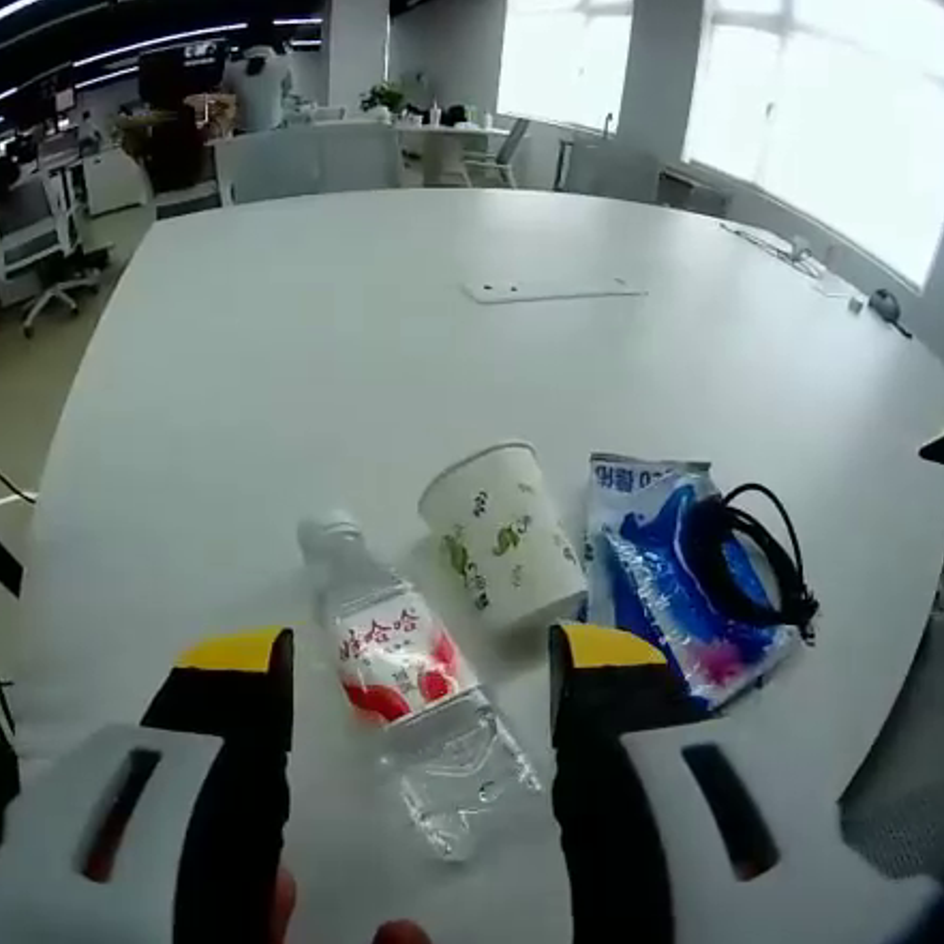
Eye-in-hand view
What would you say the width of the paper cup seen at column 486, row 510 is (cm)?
5.6 cm.
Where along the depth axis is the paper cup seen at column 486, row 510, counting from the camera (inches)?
8.0 in.
